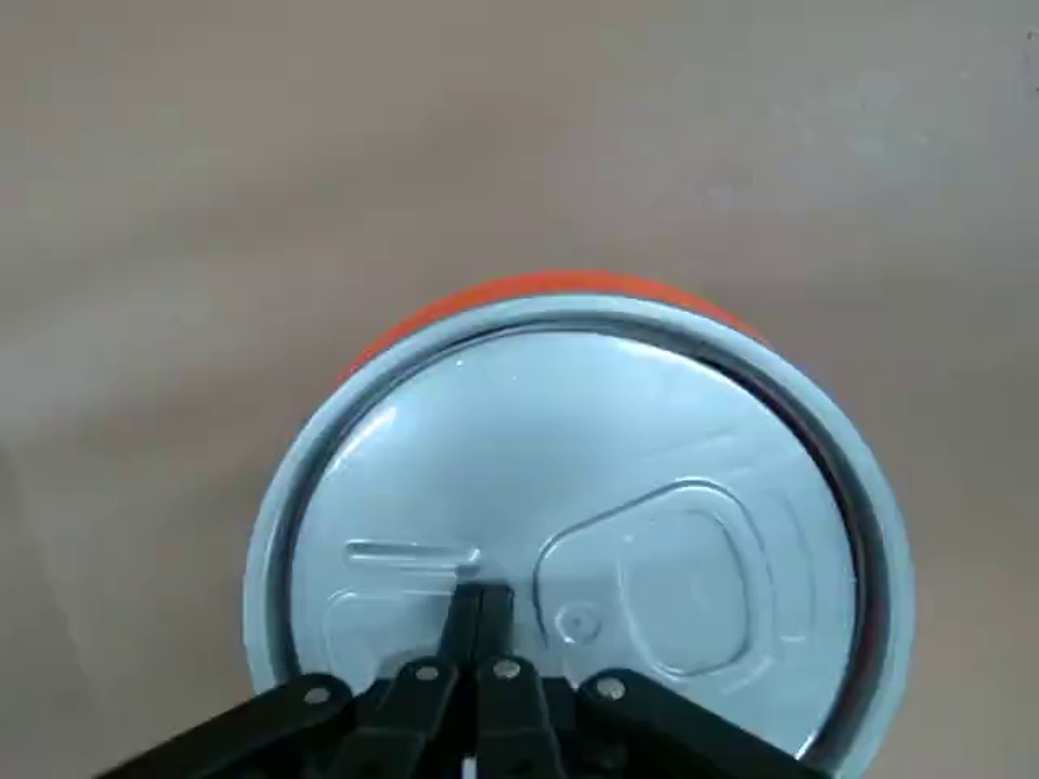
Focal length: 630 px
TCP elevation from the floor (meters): 0.204
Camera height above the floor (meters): 0.352
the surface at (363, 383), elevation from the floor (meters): 0.206
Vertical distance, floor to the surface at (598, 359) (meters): 0.204
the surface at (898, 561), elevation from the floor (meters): 0.203
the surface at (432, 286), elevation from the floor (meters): 0.000
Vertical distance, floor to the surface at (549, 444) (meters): 0.204
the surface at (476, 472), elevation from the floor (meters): 0.204
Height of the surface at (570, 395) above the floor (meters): 0.204
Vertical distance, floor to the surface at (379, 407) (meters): 0.204
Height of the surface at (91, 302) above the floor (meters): 0.000
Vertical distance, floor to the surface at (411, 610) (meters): 0.204
